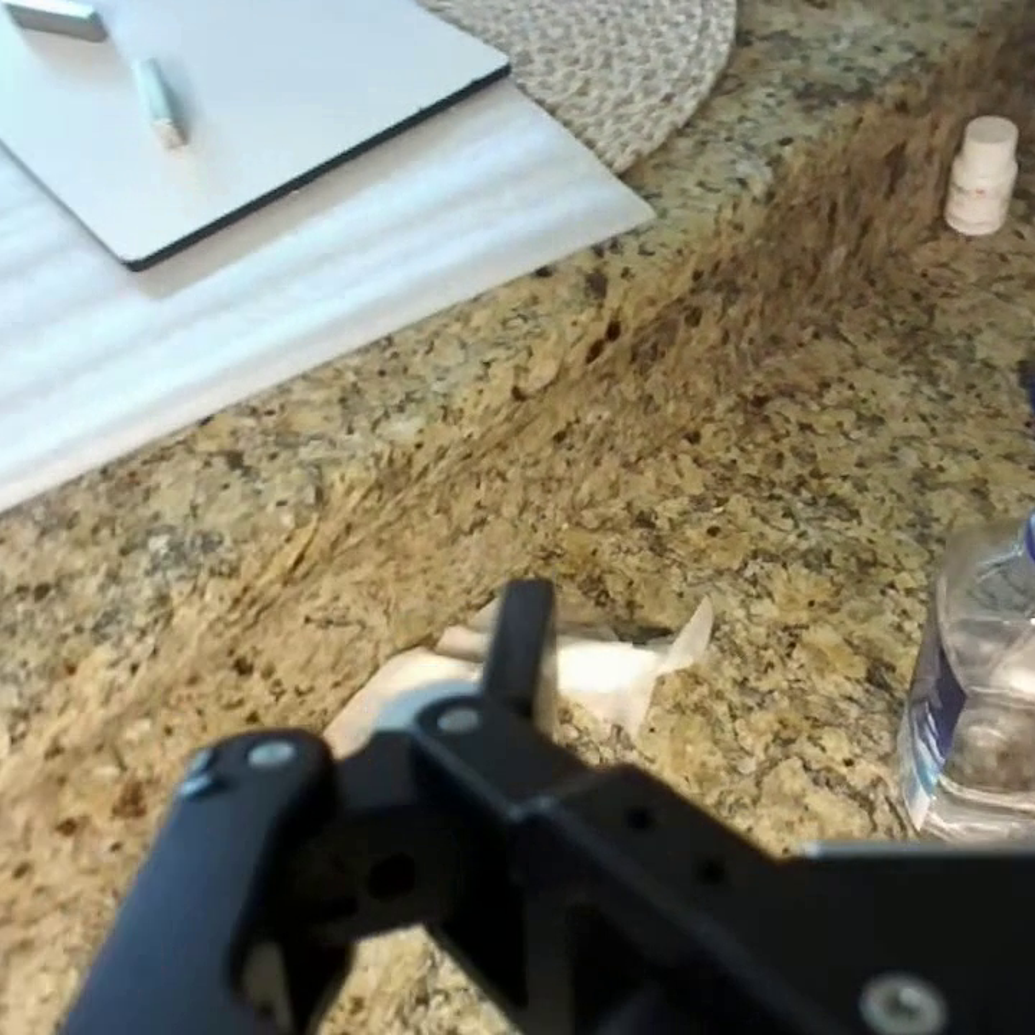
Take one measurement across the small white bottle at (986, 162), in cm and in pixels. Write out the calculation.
Actual span ≈ 6.4 cm
Edge pixels: (966, 236), (999, 117)
Span in the image = sqrt((999 - 966)^2 + (236 - 117)^2) = 123 px
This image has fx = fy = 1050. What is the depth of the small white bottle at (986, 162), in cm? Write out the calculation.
Distance = focal length * actual span / span in the image = 1050 * 6.4 / 123 = 54.6 cm
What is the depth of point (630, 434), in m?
0.481
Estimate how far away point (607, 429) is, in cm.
46.1
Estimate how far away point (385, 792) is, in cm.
11.2
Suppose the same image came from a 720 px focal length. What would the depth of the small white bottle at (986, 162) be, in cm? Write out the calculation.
Distance = focal length * actual span / span in the image = 720 * 6.4 / 123 = 37.5 cm
